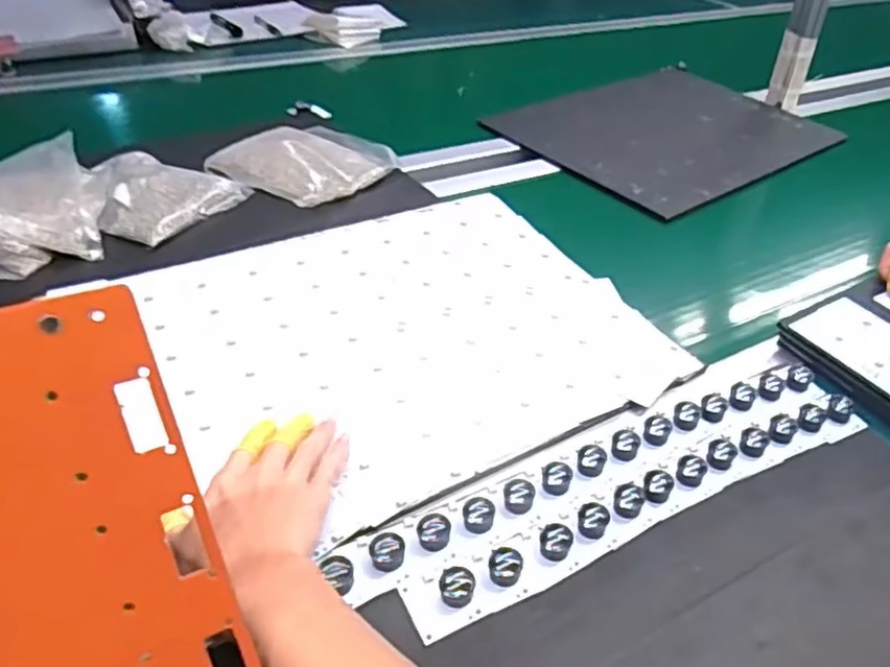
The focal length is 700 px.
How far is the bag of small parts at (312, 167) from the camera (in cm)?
85.3
